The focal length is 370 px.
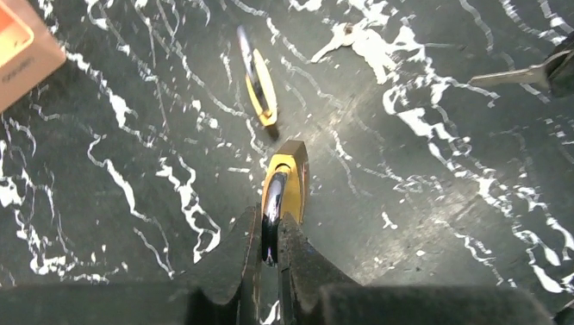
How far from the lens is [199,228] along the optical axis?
30.4 centimetres

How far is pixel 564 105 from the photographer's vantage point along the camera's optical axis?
303mm

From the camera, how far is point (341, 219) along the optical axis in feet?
0.985

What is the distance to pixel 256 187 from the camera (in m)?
0.306

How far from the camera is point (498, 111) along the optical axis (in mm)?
305

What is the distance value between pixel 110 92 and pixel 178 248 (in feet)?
0.484

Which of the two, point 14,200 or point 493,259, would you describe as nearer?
point 493,259

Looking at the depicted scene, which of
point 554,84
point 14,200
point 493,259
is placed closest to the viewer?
point 554,84

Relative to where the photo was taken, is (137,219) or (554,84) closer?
(554,84)

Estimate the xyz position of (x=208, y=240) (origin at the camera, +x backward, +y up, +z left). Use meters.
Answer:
(-0.302, -0.064, 0.065)

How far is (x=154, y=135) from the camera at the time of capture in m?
0.314

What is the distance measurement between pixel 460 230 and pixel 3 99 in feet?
1.301

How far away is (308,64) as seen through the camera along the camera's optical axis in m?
0.315

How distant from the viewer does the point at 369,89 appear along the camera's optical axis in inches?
12.23

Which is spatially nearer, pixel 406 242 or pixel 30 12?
pixel 406 242

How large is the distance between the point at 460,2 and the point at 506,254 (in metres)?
0.209

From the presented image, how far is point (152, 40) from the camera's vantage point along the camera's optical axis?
1.061 ft

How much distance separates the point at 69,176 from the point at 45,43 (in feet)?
0.364

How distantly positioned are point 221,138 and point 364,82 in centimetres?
12.8

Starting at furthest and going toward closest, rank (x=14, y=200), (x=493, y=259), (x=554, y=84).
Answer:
(x=14, y=200), (x=493, y=259), (x=554, y=84)

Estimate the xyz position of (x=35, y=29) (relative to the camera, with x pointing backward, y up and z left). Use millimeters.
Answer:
(-296, 108, 205)

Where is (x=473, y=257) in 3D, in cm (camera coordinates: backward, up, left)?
(-29.3, -7.4, -14.6)

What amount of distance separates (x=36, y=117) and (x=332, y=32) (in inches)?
10.56
